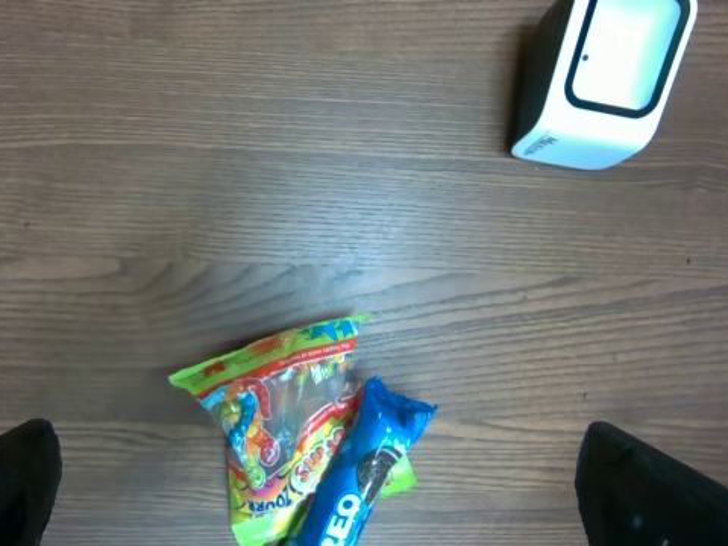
tcp to the gummy bag near x=276, y=389 along the approach axis, how far
0.191 m
how about the white barcode scanner, up or down from the gripper axis in the gripper cam?
up
What is the lateral distance, with direction, from the gripper tips to the white barcode scanner?
right by 0.207 m
The white barcode scanner: how far in front of the fingers, along the direction the hand points?
0.305 m
Estimate how far the gummy bag near x=276, y=389 sits to the left or right of the gripper tips.
left by 0.023 m
